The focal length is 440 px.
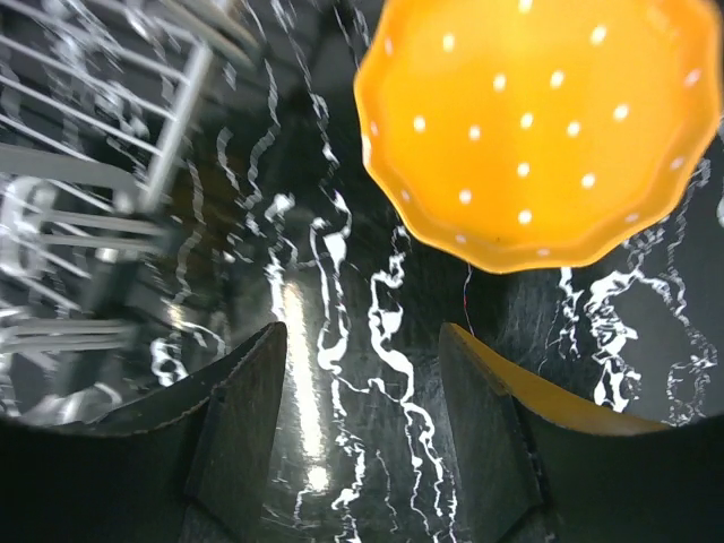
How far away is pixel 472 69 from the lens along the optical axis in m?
0.264

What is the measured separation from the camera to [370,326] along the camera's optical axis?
0.299 metres

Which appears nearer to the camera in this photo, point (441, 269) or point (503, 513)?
point (503, 513)

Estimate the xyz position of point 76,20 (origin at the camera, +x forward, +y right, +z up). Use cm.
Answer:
(32.3, -21.4, 18.8)

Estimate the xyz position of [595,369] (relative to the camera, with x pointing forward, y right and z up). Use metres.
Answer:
(0.274, 0.142, -0.058)

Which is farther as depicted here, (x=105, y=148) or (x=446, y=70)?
(x=105, y=148)

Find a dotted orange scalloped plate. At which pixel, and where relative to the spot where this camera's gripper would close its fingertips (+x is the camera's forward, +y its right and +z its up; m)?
[537, 125], offset (0.110, 0.103, 0.109)

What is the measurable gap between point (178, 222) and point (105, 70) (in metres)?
0.125

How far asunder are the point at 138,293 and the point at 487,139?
27.0 cm

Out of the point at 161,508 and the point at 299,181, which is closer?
the point at 161,508

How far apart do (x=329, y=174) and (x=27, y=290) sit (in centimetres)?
26.3

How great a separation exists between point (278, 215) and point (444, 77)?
0.139 metres

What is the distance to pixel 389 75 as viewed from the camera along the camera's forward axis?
0.884 ft

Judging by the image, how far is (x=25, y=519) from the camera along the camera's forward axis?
41mm

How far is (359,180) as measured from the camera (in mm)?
293

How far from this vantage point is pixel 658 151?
0.246 metres

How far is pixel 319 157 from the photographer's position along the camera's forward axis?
29.7cm

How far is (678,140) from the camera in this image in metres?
0.240
